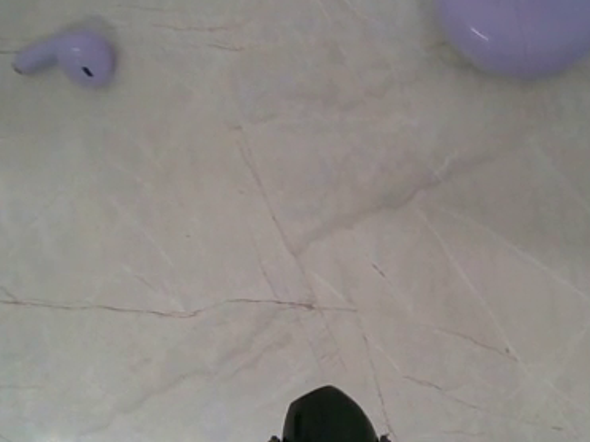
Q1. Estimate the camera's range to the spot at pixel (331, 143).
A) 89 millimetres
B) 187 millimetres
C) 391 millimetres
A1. B)

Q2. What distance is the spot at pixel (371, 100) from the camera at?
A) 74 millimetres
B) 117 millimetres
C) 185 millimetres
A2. C)

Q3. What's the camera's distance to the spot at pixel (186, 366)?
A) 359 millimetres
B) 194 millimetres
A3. B)

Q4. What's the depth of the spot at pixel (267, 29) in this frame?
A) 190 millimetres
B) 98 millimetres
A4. A)

